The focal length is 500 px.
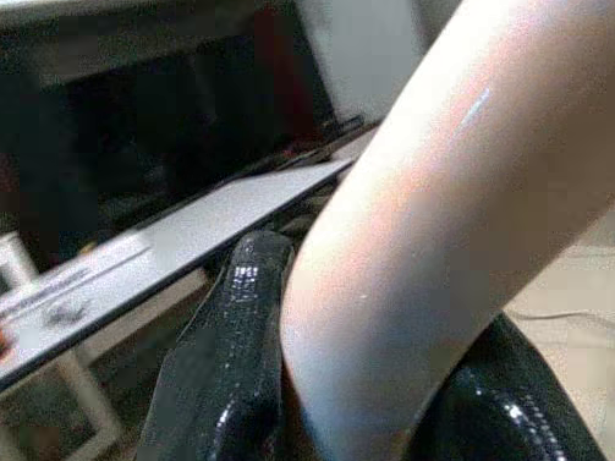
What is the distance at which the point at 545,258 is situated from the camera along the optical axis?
0.200 feet

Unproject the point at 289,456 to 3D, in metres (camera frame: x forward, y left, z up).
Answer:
(0.064, 0.002, -0.029)

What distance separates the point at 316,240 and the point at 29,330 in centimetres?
107.7

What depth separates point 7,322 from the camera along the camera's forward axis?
3.500 feet

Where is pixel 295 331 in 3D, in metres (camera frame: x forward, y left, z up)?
(0.064, 0.002, -0.013)

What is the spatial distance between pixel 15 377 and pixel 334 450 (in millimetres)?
934

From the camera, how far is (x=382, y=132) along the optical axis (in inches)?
2.46

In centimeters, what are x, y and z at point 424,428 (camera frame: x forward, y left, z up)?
(6.6, -1.5, -2.5)

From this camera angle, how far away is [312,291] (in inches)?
2.49

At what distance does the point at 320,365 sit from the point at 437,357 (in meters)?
0.014

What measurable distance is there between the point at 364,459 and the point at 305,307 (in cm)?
2.1

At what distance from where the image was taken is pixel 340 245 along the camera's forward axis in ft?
0.202

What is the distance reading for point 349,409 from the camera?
0.203 feet

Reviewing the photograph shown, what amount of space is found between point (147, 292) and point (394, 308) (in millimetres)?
947

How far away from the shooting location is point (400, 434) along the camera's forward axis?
0.064 metres

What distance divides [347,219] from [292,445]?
30mm

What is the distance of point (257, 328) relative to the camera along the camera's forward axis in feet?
0.201

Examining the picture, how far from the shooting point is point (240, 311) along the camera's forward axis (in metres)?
0.064
